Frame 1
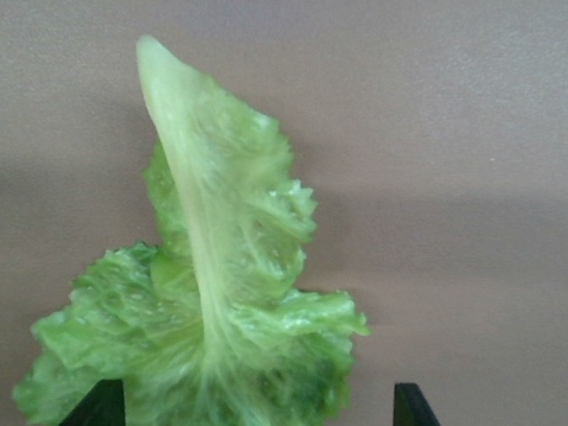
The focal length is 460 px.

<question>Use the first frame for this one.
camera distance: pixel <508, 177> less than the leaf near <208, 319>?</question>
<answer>No.</answer>
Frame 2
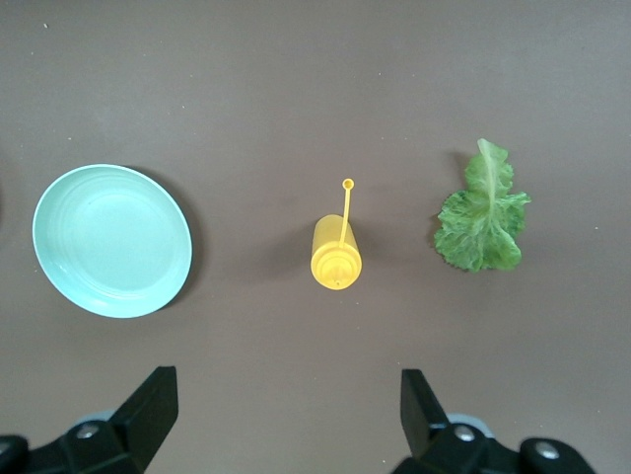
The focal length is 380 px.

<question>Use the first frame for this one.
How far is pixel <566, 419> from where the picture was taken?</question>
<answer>The camera is 184 mm from pixel <566, 419>.</answer>
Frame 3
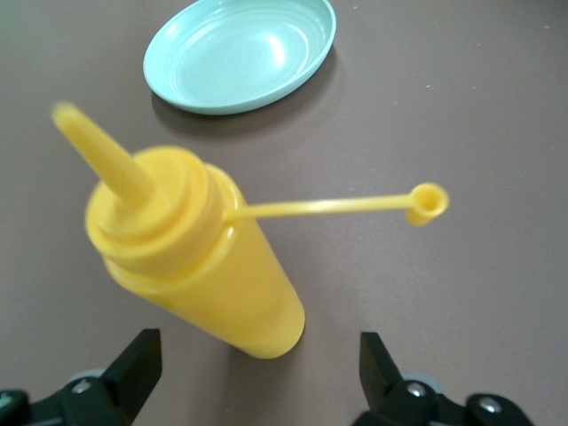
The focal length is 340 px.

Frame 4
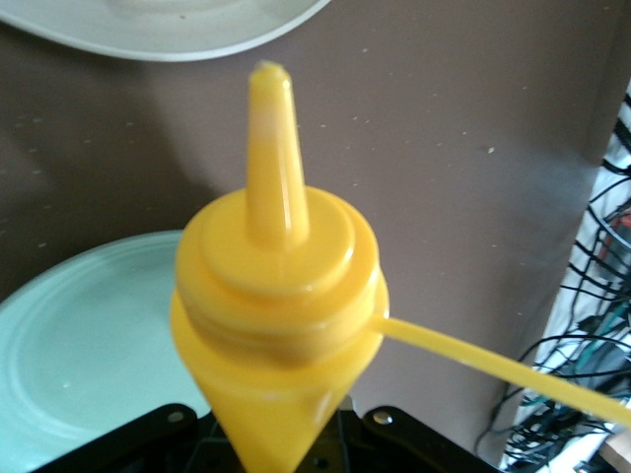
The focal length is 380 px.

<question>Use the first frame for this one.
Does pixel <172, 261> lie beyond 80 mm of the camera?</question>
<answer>Yes.</answer>
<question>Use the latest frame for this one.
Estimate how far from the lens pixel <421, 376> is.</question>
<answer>It's about 449 mm away.</answer>
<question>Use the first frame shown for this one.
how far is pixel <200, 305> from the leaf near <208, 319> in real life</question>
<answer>About 10 mm, straight-line.</answer>
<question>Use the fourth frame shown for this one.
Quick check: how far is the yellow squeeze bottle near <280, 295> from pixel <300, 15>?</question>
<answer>My estimate is 111 mm.</answer>
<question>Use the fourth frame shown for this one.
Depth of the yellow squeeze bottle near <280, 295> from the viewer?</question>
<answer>It's roughly 131 mm from the lens.</answer>
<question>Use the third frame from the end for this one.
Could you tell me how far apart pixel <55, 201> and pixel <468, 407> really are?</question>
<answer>I get 626 mm.</answer>
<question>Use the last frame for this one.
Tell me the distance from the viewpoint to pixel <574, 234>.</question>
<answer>Roughly 403 mm from the viewpoint.</answer>
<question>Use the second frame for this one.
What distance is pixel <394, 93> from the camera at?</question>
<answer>452 mm, roughly.</answer>
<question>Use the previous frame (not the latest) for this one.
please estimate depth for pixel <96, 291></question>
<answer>About 258 mm.</answer>
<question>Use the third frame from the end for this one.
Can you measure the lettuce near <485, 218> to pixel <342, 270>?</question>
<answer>About 226 mm.</answer>
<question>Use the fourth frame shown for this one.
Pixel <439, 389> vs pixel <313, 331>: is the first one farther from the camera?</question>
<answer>Yes.</answer>
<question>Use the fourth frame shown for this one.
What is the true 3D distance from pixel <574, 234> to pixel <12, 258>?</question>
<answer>The distance is about 472 mm.</answer>
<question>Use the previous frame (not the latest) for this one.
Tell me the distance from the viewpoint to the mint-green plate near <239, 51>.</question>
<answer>The camera is 364 mm from the mint-green plate near <239, 51>.</answer>
